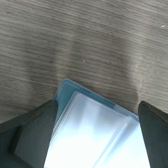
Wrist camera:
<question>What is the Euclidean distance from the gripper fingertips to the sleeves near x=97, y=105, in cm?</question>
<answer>0.7</answer>
